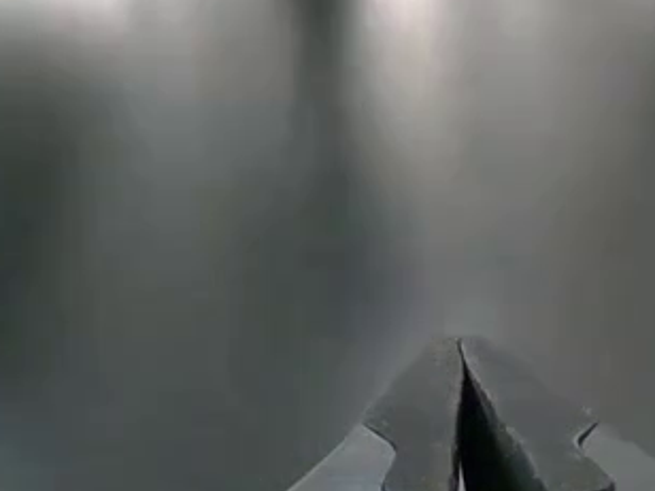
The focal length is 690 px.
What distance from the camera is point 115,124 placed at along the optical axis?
1.162 feet

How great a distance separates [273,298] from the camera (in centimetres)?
27.5

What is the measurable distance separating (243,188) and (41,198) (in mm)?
94

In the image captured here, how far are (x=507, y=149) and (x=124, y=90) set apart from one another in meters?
0.200

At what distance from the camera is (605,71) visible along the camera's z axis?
13.07 inches

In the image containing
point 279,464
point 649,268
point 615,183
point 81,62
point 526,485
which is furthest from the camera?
point 81,62

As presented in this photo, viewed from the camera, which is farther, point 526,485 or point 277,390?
point 277,390

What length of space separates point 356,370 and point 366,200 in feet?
0.270

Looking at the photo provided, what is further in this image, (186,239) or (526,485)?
(186,239)

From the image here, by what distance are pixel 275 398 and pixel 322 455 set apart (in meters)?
0.028

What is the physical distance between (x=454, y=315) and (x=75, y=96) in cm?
23.6

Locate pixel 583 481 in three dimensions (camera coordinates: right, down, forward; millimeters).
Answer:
(23, 21, 60)

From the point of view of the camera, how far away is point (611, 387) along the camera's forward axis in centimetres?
23.0

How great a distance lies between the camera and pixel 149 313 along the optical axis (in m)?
0.280

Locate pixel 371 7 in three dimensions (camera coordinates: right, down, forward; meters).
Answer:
(0.025, -0.134, 0.389)

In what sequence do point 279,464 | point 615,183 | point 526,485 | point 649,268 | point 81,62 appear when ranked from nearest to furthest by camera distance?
point 526,485 < point 279,464 < point 649,268 < point 615,183 < point 81,62

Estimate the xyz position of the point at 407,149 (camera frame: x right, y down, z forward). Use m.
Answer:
(0.037, -0.044, 0.316)

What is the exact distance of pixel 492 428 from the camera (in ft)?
0.254

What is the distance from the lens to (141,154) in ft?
1.110

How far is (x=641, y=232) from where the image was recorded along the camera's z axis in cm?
26.9

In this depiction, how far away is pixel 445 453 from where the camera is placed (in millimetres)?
67

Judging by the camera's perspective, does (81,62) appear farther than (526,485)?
Yes

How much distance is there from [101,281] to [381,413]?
0.239 meters
